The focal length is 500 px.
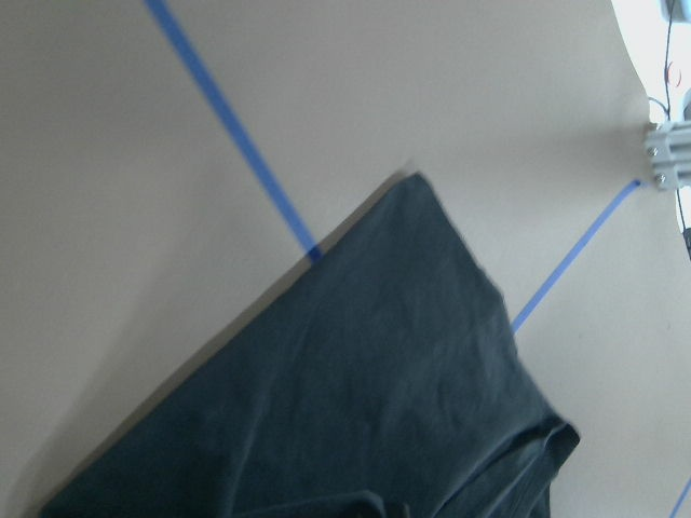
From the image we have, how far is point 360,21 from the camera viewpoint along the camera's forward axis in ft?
1.10

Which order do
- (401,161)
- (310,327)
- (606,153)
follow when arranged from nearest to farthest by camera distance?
(310,327)
(401,161)
(606,153)

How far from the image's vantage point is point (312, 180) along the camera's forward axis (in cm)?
32.1

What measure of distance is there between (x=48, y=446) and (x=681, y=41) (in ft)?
3.08

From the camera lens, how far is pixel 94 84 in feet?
0.83

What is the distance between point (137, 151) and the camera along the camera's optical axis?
0.27m

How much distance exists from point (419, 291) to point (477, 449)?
0.15 m

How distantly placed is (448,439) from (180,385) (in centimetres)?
21.9

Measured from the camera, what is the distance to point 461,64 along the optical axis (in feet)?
1.26

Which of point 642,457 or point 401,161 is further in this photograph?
point 642,457

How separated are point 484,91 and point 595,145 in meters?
0.15

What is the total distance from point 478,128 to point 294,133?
16.3 cm

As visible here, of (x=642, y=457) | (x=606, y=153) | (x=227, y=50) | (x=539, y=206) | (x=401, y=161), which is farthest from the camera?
(x=642, y=457)

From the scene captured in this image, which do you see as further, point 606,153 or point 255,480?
point 606,153

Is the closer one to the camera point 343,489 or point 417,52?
point 343,489

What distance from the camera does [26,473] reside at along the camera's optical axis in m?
0.25

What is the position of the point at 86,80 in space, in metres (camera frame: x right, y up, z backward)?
(-0.130, 0.091, -0.251)

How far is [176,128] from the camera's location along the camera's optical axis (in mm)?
275

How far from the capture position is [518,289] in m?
0.43

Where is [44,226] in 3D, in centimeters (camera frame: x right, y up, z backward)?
(-14.7, 1.8, -24.5)

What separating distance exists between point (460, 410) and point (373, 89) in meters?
0.25

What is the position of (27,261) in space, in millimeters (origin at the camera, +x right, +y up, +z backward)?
(-154, 0, -242)

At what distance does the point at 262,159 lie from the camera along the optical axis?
11.91 inches
